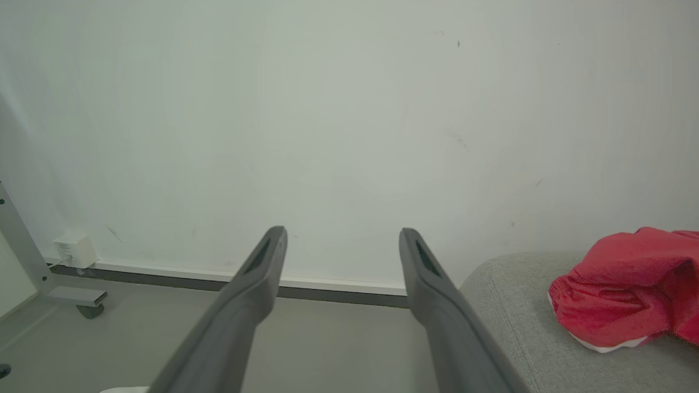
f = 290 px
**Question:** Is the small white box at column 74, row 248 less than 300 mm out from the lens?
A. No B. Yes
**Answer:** A. No

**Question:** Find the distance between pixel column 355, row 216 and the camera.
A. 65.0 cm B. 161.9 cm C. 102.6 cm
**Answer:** A. 65.0 cm

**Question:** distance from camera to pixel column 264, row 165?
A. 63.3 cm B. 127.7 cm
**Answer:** A. 63.3 cm

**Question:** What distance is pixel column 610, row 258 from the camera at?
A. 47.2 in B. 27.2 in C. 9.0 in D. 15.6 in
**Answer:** C. 9.0 in

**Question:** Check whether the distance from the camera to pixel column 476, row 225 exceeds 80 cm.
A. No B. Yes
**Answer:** A. No

